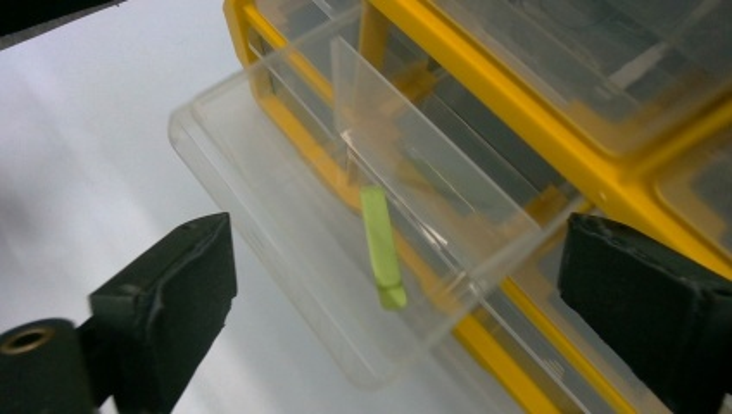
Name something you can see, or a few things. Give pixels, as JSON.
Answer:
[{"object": "light green strip", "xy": [380, 247]}, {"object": "clear drawer", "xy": [285, 233]}]

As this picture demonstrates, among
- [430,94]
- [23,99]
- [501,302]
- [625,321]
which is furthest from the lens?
[23,99]

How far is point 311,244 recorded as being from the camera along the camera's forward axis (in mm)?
324

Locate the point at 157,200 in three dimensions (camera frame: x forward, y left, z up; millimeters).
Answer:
(329, 182, 5)

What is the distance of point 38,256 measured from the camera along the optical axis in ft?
0.987

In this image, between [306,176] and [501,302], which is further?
[306,176]

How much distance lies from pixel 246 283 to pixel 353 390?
11.8 cm

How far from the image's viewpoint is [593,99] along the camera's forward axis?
0.119 m

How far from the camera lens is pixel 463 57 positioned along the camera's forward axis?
0.139 meters

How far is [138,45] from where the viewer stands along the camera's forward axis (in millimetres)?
397

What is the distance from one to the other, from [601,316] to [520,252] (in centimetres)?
5.1

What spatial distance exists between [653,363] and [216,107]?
0.151m

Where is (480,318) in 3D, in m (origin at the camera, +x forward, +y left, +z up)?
(0.273, -0.084, -0.082)

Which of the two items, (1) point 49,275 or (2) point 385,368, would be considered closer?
(2) point 385,368

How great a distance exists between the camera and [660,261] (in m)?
0.069

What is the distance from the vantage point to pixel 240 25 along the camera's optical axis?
277mm

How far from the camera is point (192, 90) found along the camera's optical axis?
1.242ft

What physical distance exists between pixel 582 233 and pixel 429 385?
9.46 inches
